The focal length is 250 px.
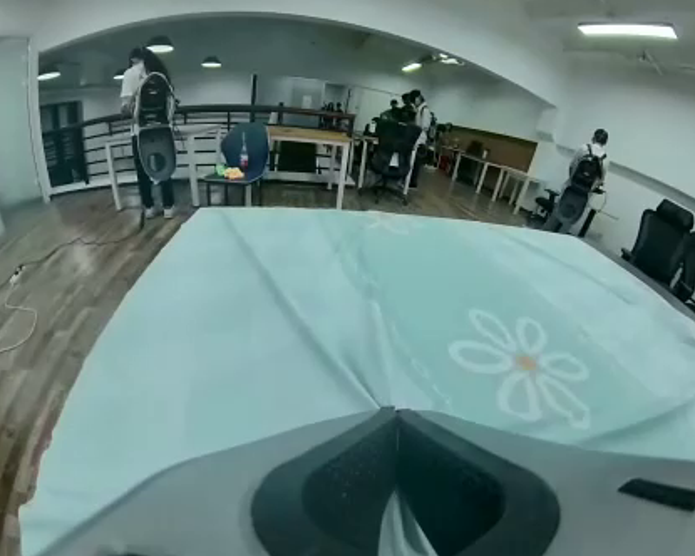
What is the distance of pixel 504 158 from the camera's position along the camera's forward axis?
177.60 inches

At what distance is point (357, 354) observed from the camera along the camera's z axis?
0.20 meters

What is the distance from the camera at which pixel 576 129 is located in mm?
2750

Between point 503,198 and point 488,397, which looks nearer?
point 488,397

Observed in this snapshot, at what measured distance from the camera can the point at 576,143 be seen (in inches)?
110.85

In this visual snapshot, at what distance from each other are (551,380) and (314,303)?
243 millimetres

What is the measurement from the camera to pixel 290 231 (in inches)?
15.17

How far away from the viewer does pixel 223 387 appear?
0.547ft

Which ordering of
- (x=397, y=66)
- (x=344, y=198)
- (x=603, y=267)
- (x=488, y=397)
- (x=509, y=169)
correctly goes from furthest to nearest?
(x=397, y=66)
(x=509, y=169)
(x=344, y=198)
(x=603, y=267)
(x=488, y=397)

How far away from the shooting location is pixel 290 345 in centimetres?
20.5

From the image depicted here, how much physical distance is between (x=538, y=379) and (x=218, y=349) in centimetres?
27.9

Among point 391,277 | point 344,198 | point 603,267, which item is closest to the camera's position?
point 391,277

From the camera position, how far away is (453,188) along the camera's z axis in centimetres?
466.2

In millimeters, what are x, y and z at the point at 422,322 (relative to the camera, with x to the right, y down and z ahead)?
(74, 44, 240)

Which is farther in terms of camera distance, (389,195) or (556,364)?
(389,195)

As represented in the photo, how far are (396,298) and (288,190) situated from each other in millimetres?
3155

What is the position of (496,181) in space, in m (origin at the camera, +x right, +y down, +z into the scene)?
(3.149, -2.142, 4.667)

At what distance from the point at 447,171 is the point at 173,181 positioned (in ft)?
19.00

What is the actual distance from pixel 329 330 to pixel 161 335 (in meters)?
0.15

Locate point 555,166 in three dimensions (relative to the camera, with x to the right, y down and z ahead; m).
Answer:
(3.574, -2.049, 3.334)

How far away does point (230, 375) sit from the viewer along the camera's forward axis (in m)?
0.18

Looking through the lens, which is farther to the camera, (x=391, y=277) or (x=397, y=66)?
(x=397, y=66)

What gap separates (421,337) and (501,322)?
105 mm
